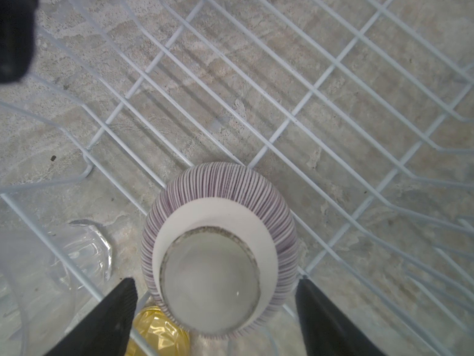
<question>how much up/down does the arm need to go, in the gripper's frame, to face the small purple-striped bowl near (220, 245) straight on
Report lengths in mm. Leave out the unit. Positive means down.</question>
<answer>-14</answer>
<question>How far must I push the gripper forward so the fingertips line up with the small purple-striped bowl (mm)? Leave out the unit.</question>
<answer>11</answer>
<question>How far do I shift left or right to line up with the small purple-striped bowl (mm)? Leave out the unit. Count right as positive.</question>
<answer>+3</answer>
